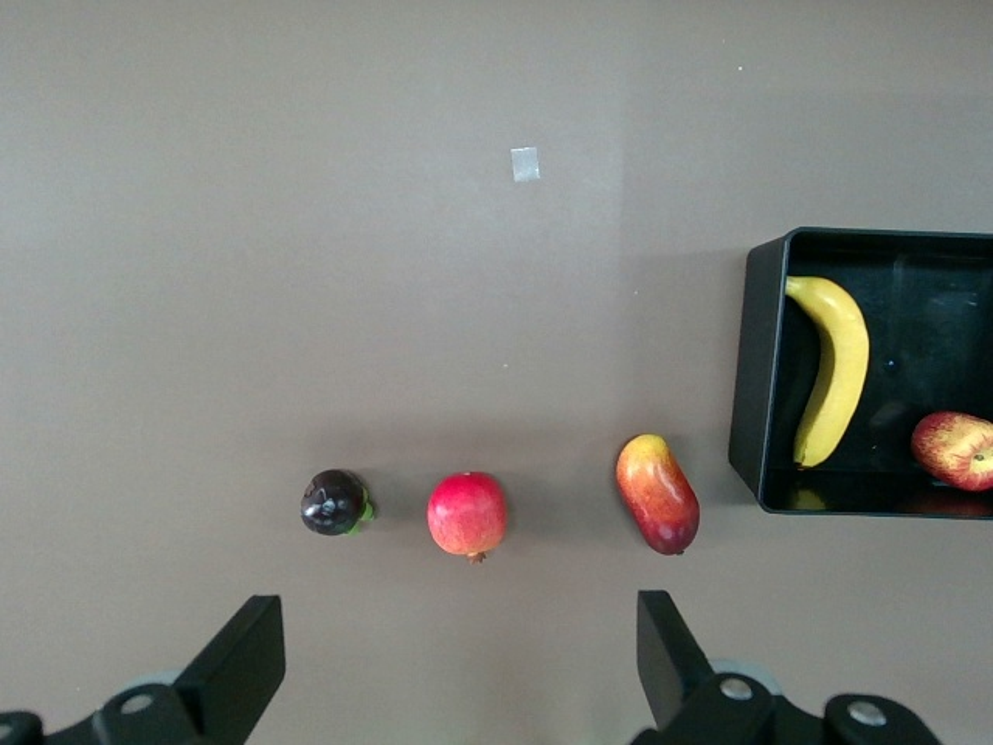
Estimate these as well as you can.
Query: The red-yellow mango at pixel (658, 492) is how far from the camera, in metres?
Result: 0.56 metres.
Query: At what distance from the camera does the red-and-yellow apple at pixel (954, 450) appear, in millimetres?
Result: 550 millimetres.
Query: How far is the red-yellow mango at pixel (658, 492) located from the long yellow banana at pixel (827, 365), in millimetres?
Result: 201 millimetres.
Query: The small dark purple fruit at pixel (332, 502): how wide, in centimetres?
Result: 6 centimetres.
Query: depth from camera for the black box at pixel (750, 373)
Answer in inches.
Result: 22 inches.
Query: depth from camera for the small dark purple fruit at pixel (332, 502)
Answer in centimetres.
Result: 56 centimetres.
